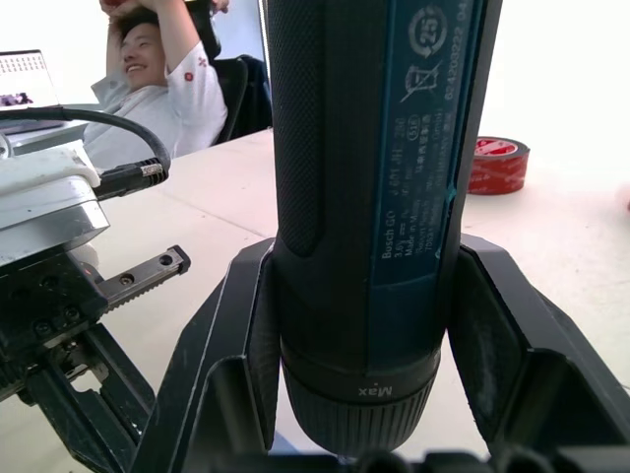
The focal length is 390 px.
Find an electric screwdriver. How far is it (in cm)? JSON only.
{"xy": [377, 93], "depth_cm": 5.5}
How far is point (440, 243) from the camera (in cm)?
6.8
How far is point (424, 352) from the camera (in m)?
0.078
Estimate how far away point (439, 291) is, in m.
0.072
